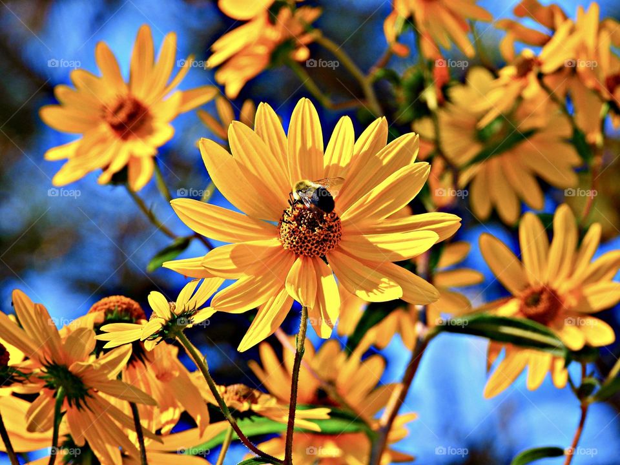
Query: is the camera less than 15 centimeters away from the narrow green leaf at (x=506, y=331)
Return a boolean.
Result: false
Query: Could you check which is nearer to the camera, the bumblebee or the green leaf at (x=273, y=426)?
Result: bumblebee
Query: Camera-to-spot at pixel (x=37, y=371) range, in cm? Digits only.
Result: 22.1
